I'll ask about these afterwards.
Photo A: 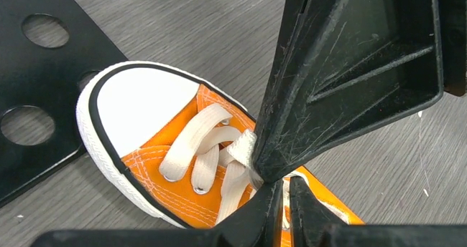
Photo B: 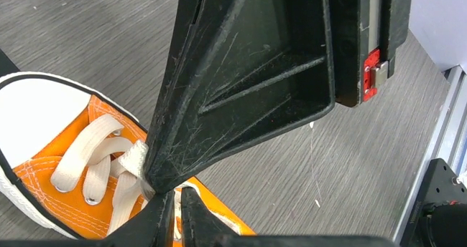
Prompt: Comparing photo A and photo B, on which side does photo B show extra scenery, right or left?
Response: right

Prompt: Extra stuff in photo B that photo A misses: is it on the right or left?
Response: right

